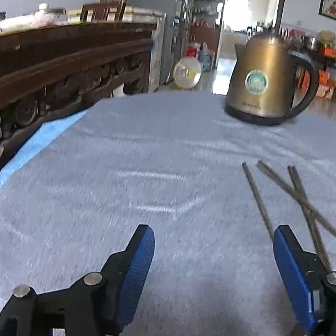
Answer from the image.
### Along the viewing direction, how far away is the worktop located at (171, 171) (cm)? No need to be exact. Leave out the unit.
37

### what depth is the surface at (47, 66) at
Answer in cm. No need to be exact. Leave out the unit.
42

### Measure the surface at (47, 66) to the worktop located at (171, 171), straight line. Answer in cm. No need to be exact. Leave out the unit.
31

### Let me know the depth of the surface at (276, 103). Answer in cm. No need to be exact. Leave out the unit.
52

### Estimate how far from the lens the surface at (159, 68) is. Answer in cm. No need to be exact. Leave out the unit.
270

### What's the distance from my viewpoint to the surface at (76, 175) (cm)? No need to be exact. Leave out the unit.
34

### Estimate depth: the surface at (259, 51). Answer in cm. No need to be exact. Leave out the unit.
49

